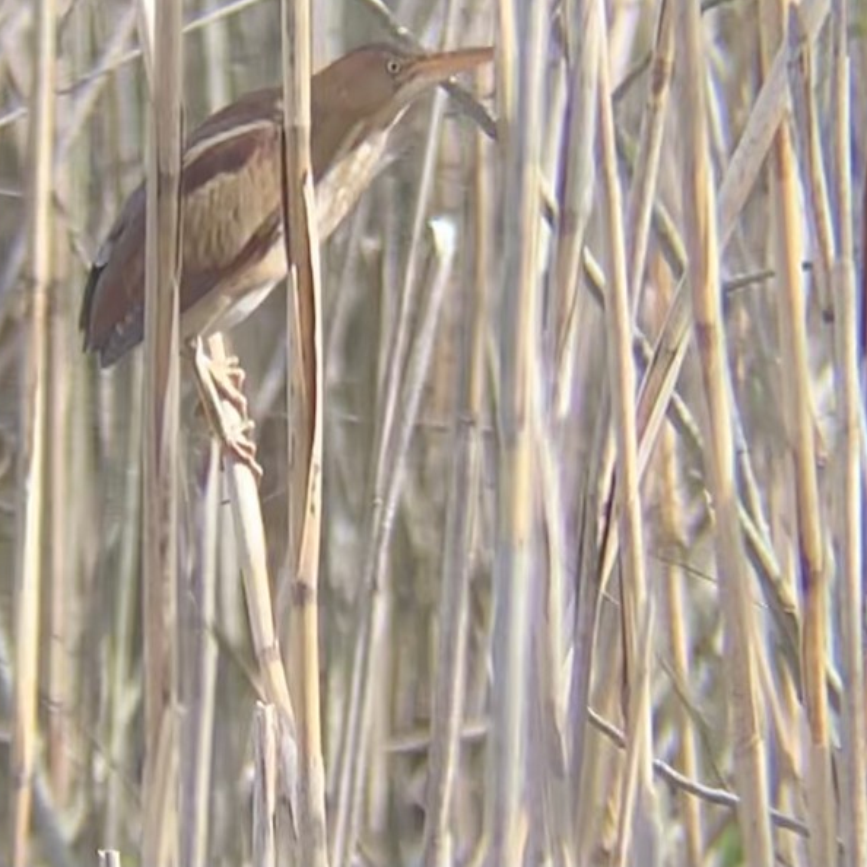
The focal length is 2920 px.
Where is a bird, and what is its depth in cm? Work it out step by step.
Location: (253, 193)
Opposite edges: (83, 340), (491, 50)
Span in pixels = √((491 - 83)² + (340 - 50)²) = 501 px
Physical span ≈ 30.8 cm
Distance from the camera = focal length × physical span / span in pixels = 2920 × 30.8 / 501 = 179.5 cm
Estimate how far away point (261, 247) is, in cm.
178.9
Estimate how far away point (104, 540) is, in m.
1.916
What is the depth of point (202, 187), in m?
1.829
